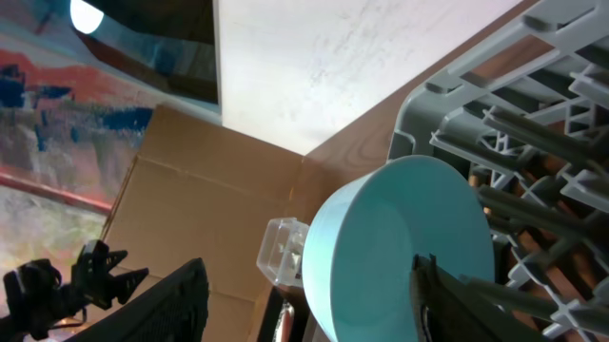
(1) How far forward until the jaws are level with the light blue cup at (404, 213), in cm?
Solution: 5.5
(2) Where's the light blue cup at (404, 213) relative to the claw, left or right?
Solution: right
